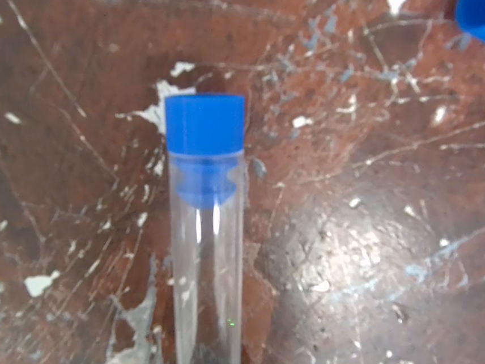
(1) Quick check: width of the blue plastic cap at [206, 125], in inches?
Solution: 0.6 inches.
